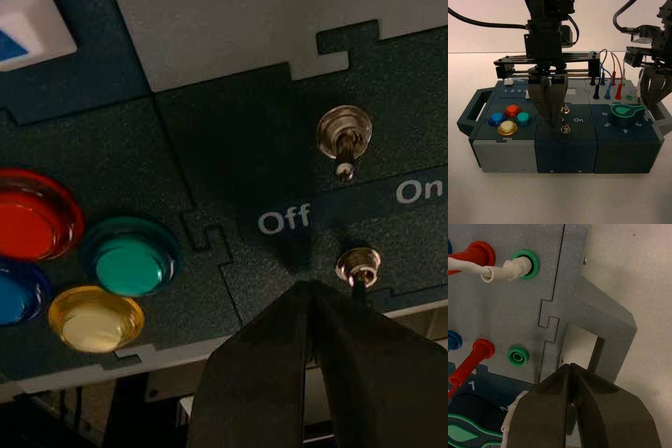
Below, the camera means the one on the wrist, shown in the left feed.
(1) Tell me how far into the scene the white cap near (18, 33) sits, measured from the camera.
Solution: 8.7 cm.
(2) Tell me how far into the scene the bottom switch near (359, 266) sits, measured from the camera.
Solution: 14.7 cm.
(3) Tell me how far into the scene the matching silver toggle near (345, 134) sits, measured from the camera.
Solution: 11.7 cm.
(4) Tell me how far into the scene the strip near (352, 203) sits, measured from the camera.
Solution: 13.8 cm.
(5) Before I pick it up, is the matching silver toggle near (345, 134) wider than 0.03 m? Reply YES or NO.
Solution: NO
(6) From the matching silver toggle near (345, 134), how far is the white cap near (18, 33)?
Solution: Approximately 8.2 cm.
